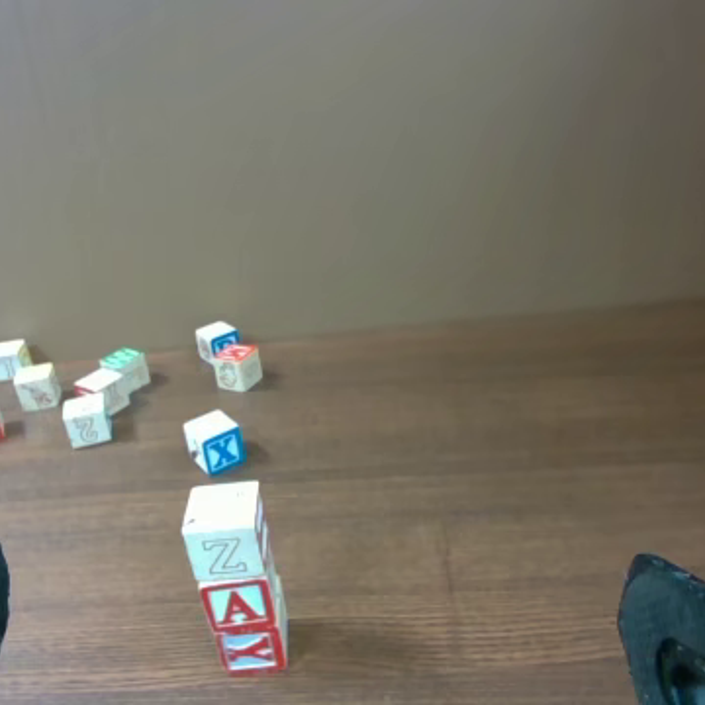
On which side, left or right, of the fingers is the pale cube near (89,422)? Left
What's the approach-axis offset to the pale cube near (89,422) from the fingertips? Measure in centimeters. 34.4 cm
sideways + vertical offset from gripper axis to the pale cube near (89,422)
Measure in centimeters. 17.5 cm to the left, 17.9 cm down
